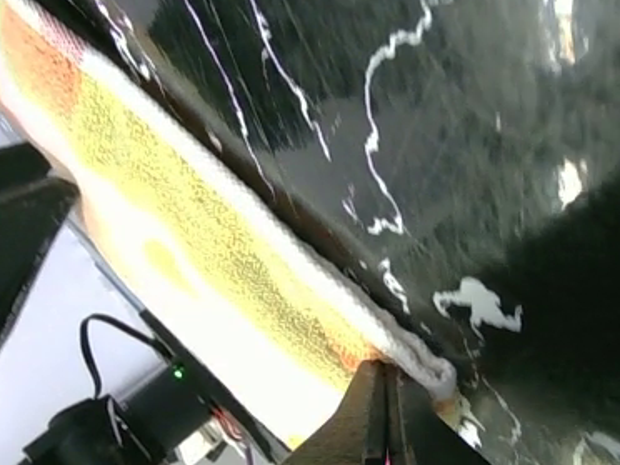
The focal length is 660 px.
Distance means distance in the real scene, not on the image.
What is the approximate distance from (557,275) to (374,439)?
0.130ft

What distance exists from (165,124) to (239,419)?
0.420 m

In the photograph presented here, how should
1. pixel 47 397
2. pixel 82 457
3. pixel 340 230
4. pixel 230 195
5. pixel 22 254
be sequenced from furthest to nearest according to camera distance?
1. pixel 47 397
2. pixel 82 457
3. pixel 22 254
4. pixel 230 195
5. pixel 340 230

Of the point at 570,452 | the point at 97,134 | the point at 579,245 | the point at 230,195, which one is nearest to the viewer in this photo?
the point at 579,245

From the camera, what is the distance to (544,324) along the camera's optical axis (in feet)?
0.289

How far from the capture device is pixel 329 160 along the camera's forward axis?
11.4 cm

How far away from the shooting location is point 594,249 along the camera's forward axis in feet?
0.231

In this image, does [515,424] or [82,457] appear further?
[82,457]

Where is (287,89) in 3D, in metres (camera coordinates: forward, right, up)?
(0.111, -0.003, 0.023)

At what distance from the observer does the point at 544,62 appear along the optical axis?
0.200 feet

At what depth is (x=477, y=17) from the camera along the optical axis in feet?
0.213

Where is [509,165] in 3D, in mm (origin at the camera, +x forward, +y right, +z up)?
(74, 23, 8)

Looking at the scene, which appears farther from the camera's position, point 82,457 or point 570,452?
point 82,457

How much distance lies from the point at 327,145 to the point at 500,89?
0.151ft

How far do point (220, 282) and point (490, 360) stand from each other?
99 mm

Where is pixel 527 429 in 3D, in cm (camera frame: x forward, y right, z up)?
(11.4, 4.0, -3.6)

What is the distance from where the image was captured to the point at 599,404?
0.089m

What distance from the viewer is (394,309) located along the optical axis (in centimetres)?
13.0

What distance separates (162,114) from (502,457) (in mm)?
115

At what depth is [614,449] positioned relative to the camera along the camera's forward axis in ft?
0.305

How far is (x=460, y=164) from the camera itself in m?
0.082

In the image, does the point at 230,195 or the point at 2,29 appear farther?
the point at 2,29

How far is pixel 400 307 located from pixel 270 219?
0.116ft
